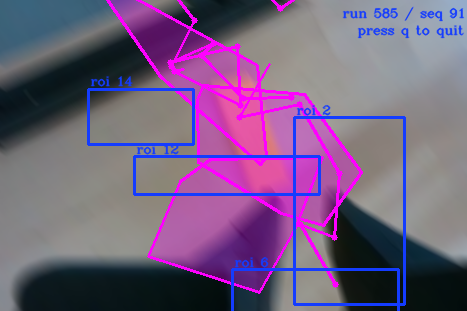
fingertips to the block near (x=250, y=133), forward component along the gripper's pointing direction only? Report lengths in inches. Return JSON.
{"answer_in": 2.8}

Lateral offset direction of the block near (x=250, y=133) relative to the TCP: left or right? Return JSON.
{"answer": "left"}

